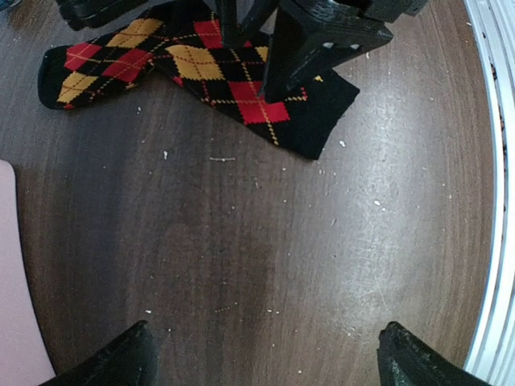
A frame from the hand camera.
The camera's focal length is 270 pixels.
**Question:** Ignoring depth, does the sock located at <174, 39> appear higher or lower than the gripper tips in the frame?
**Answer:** Higher.

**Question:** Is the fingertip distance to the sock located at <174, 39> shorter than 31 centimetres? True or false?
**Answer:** True.

